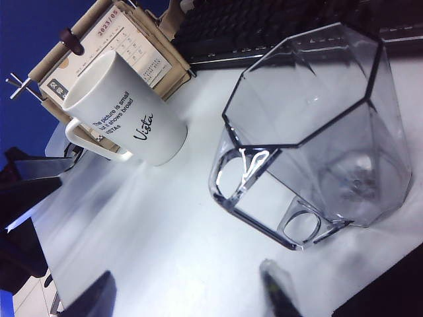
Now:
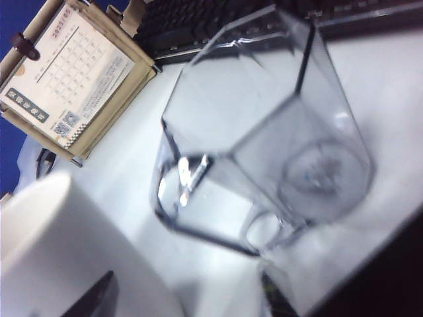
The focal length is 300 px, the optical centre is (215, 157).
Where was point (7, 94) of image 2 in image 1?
[49, 84]
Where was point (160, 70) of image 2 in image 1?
[195, 75]
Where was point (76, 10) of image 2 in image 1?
[123, 12]
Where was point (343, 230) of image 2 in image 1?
[379, 233]
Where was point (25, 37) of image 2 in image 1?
[72, 33]
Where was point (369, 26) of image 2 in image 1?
[411, 49]
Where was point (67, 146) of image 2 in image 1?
[99, 139]
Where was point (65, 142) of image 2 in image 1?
[97, 135]
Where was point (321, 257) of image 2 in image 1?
[356, 256]
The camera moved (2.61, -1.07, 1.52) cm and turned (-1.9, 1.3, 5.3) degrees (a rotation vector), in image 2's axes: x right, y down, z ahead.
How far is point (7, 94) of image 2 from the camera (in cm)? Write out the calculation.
In image 1: (49, 84)
Lens distortion: small
Corrected for the turn = (49, 84) rotated by (1.9, -1.3, -5.3) degrees = (32, 89)
Shift in x = 32 - 7 = 25 px
Pixels from centre = 32 - 215 = -183 px
Depth = (focal length * move right - pixels from centre * move ahead) / shift = (300 * 2.61 - (-183) * 1.52) / 25 = (783 - (-278.16)) / 25 = 1061.16 / 25 = 42.4 cm
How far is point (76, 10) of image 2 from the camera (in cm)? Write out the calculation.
In image 1: (123, 12)
Lens distortion: small
Corrected for the turn = (123, 12) rotated by (1.9, -1.3, -5.3) degrees = (100, 8)
Shift in x = 100 - 76 = 24 px
Pixels from centre = 100 - 215 = -115 px
Depth = (focal length * move right - pixels from centre * move ahead) / shift = (300 * 2.61 - (-115) * 1.52) / 24 = (783 - (-174.8)) / 24 = 957.8 / 24 = 39.9 cm
